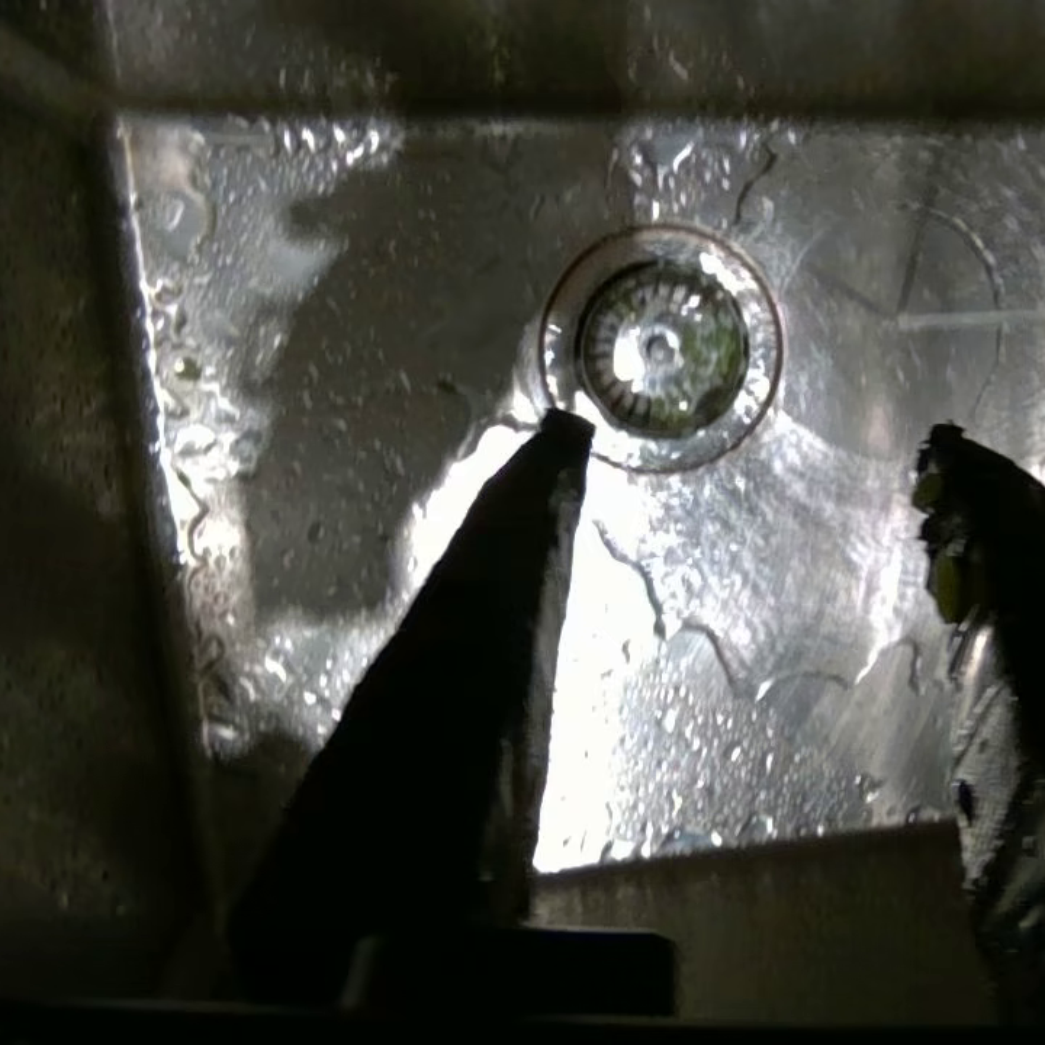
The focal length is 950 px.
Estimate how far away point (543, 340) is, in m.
0.450
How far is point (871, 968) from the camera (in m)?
0.491
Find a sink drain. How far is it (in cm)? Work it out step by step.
Location: (659, 331)
Edges: (660, 227), (660, 469)
Size in pixels = 469 − 227 = 242 px
Physical size ≈ 11.7 cm
Distance = focal length × physical size ÷ size in pixels = 950 × 11.7 ÷ 242 = 45.9 cm
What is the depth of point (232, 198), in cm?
40.5
